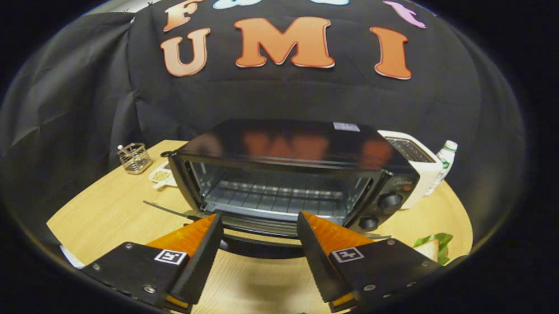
1. Which one is deeper in the image, the surface at (272, 42) or the wooden desk at (121, 208)?
the surface at (272, 42)
2. The surface at (387, 198) and the surface at (264, 109): which one is nearer to the camera?
the surface at (387, 198)
3. Who's closer to the camera, the surface at (198, 236) or the surface at (125, 63)?
the surface at (198, 236)
4. How far back from the lens is the surface at (328, 157)?
roughly 24.5cm
5. Distance of the surface at (198, 236) relative to the wooden desk at (121, 208)?
roughly 48.6cm
6. Depth of the surface at (323, 56) from the viewer?
roughly 59.7cm
